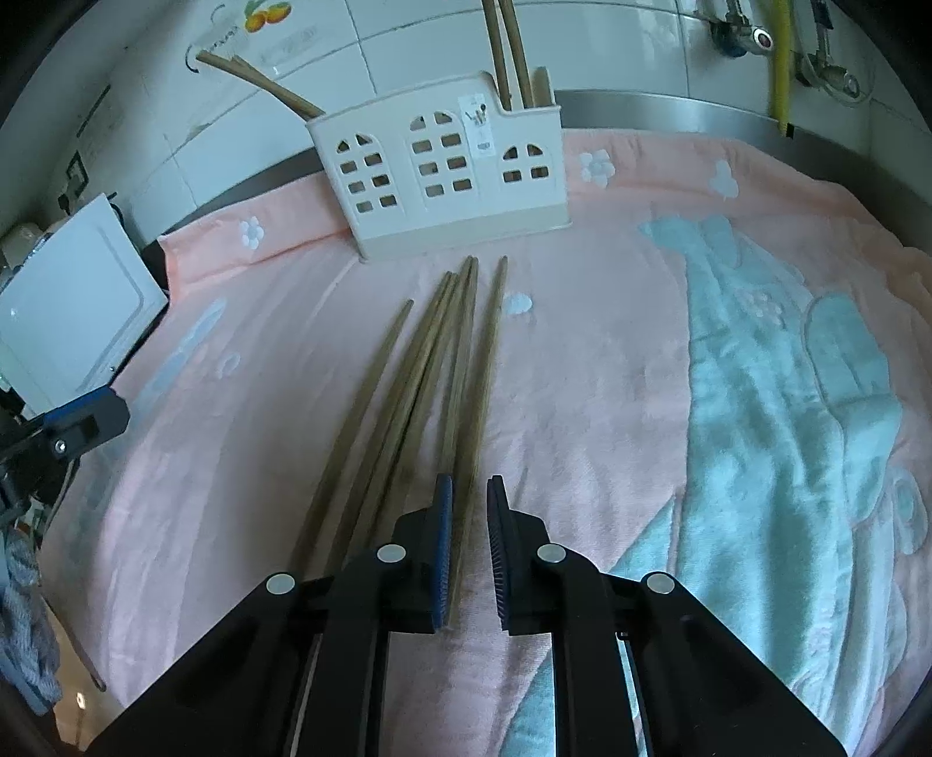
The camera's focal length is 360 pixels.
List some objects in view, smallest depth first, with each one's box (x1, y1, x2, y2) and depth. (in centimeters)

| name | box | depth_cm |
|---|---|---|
| wooden chopstick | [438, 257, 478, 475] | 16.8 |
| white plastic basket | [307, 72, 569, 260] | 23.1 |

